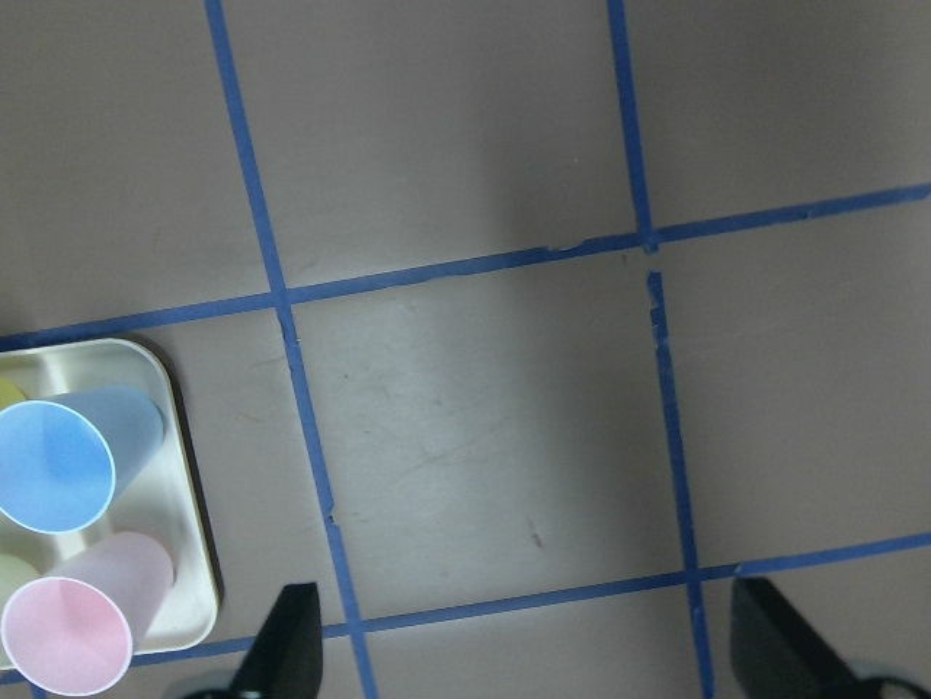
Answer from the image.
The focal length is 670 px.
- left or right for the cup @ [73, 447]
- Pretty sure it's left.
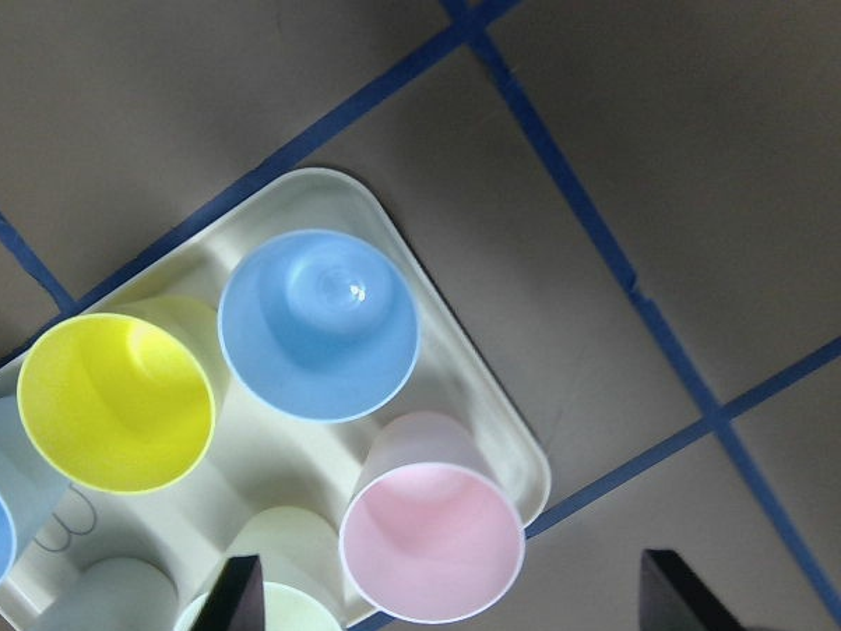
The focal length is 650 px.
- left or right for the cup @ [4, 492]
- Pretty sure it's left.
